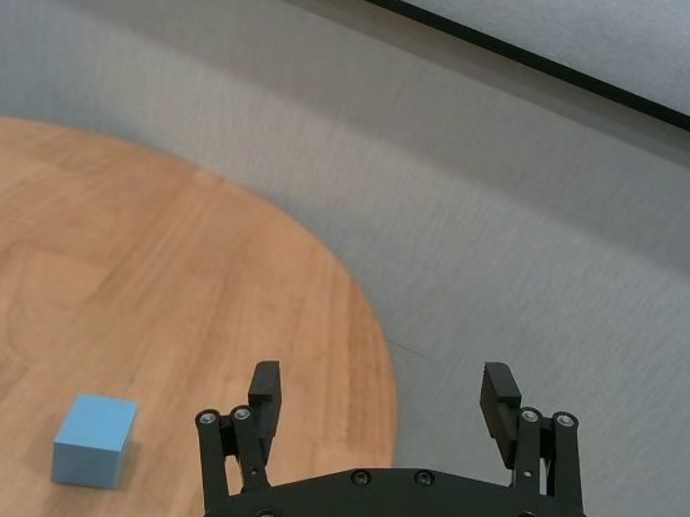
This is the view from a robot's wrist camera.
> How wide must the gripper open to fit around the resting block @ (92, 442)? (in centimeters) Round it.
About 3 centimeters
